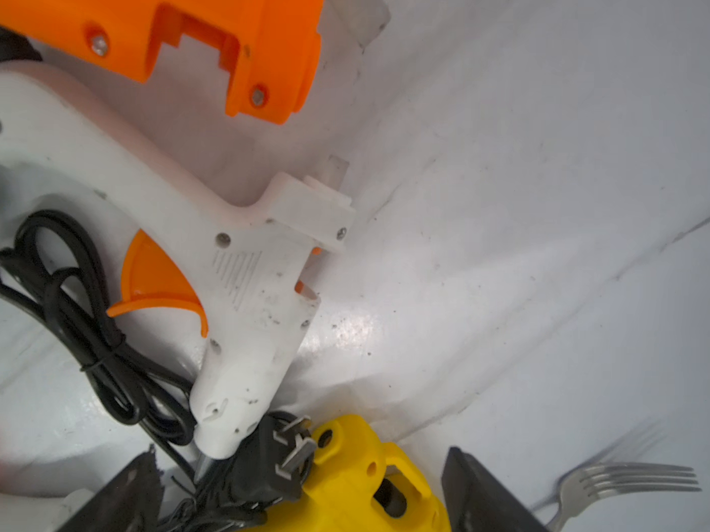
pixel <437, 51> depth (inches): 4.7
pixel <41, 22> distance to camera (inches): 2.3
pixel <559, 501>/pixel <575, 309> farther from lens: pixel <559, 501>
distance pixel <41, 22> to pixel <448, 529> (inches): 8.1
